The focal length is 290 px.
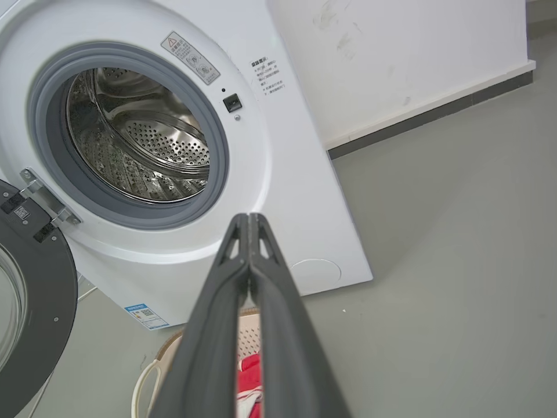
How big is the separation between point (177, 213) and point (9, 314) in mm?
332

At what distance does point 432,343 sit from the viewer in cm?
53.9

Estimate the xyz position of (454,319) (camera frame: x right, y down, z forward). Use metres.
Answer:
(0.318, 0.202, 0.557)

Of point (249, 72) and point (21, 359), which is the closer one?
point (249, 72)

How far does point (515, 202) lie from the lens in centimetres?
68.7

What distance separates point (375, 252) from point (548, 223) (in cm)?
33.6

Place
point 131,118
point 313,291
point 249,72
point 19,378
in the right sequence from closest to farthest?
point 249,72 < point 19,378 < point 313,291 < point 131,118

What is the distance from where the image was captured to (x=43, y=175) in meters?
0.485

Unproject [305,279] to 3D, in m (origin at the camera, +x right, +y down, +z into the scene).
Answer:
(0.056, 0.153, 0.638)

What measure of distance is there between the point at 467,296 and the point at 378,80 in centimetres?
69.6

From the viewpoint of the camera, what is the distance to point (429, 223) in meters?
0.740

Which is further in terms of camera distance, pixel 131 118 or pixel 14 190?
pixel 131 118

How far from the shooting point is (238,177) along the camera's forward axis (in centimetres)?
49.6

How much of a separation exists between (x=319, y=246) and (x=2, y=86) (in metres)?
0.601

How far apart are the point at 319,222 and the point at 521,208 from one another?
1.562ft

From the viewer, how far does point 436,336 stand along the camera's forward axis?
546 mm

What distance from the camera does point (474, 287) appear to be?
0.587 m

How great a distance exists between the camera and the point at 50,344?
1.559ft

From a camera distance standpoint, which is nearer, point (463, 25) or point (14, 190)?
point (14, 190)

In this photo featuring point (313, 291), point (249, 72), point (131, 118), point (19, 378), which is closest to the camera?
point (249, 72)

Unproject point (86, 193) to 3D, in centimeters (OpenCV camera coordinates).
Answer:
(-37.8, -3.1, 52.3)

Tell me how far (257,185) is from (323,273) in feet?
0.834

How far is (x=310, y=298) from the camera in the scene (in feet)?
2.308
